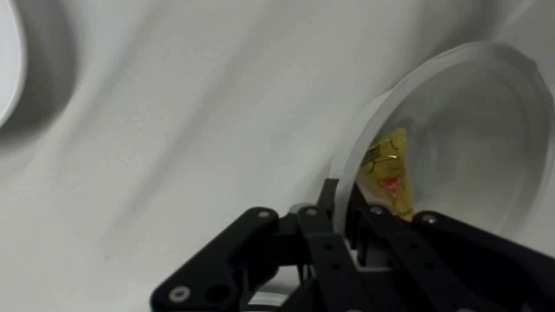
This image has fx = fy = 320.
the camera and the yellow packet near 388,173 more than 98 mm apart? Yes.
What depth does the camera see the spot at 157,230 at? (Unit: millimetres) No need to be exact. Around 204 mm.
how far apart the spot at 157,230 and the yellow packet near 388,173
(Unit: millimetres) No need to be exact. Around 152 mm.
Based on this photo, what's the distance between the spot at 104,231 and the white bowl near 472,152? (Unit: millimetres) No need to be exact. Around 238 mm.
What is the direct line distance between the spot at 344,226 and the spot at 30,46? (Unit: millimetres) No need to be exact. Around 165 mm.
